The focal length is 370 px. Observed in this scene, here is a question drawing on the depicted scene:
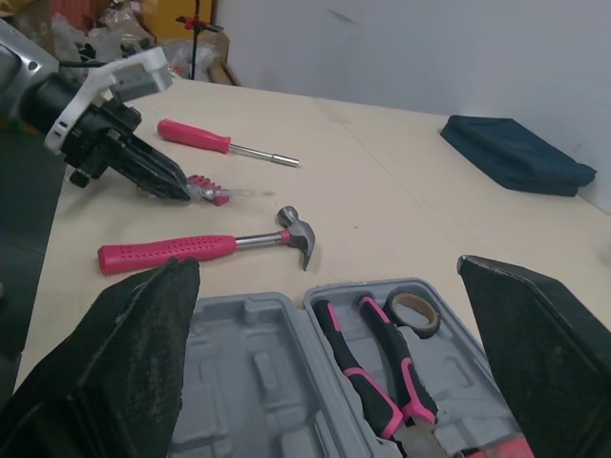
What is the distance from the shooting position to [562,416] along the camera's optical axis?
0.207 feet

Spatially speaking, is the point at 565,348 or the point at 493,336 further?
the point at 493,336

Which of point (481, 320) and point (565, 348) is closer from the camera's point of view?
point (565, 348)

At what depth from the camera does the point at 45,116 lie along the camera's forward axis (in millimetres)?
287

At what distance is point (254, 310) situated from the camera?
25.4cm

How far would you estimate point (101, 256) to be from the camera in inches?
10.69

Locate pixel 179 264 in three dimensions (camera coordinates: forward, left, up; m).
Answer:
(0.089, 0.030, -0.008)

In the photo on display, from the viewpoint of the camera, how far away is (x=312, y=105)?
69.3cm

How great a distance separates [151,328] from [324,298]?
0.22 m

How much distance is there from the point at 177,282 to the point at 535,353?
0.07 meters

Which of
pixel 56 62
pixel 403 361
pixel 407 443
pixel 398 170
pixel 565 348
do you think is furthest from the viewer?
pixel 398 170

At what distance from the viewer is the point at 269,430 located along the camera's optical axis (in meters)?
0.20

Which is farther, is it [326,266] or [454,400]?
[326,266]

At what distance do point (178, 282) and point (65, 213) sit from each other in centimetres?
28.6

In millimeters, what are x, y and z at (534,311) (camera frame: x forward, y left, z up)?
(69, -43, -15)

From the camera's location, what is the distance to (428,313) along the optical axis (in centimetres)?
29.9

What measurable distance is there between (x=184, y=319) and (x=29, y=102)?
28.9cm

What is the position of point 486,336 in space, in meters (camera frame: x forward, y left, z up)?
(0.089, -0.043, -0.025)

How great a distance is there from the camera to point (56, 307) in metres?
0.24

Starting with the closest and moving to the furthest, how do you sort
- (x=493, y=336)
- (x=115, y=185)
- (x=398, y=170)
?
(x=493, y=336), (x=115, y=185), (x=398, y=170)

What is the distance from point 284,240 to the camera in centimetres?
34.1

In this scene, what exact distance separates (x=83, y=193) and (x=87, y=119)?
0.250 ft

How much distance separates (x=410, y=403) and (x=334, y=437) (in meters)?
0.05
